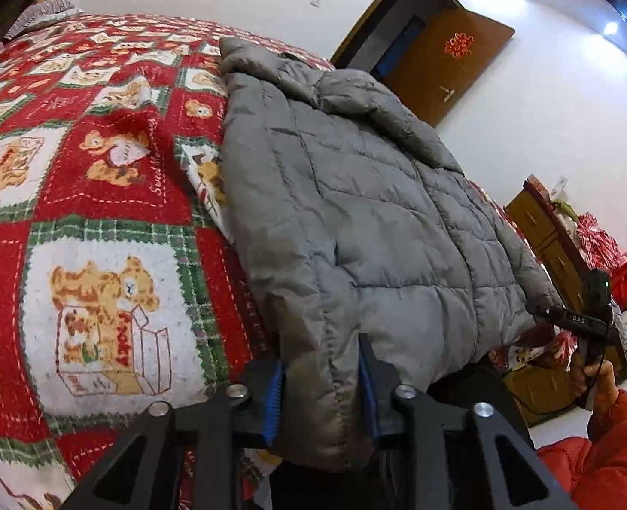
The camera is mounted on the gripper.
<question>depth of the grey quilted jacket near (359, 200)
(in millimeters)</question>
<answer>The grey quilted jacket near (359, 200) appears at a camera distance of 182 millimeters.</answer>
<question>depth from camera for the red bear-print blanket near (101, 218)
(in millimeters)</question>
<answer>From where the picture was taken, the red bear-print blanket near (101, 218) is about 86 millimeters away.</answer>
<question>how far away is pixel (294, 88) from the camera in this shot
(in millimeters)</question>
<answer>The depth of pixel (294, 88) is 256 millimeters.</answer>
